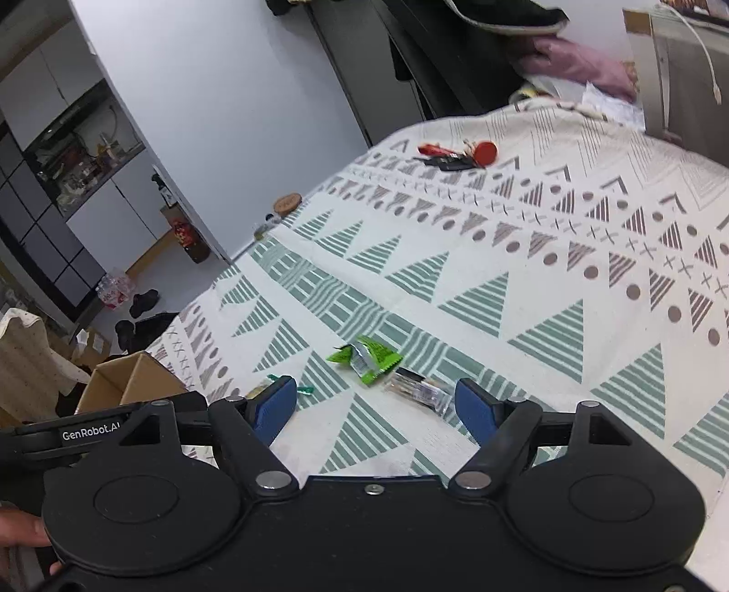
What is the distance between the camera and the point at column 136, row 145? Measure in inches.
80.1 in.
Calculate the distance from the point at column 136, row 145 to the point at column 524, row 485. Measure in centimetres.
305.3 cm.
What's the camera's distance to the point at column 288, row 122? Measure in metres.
1.395 m.
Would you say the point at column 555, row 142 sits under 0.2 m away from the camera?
No.
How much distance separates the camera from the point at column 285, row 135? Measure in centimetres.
141.0 cm.
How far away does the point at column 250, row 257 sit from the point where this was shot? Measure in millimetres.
573 mm.
